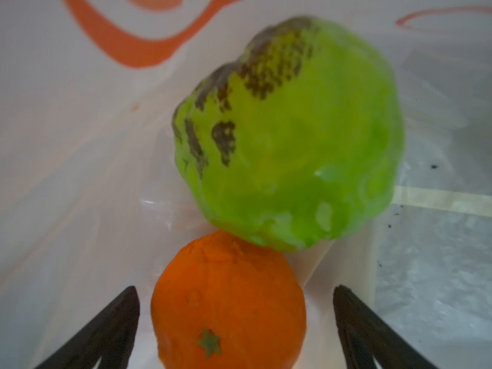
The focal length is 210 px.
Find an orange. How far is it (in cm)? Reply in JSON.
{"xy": [229, 313], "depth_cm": 7.5}
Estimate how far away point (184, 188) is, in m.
0.150
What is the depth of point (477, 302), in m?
0.096
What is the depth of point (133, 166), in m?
0.165
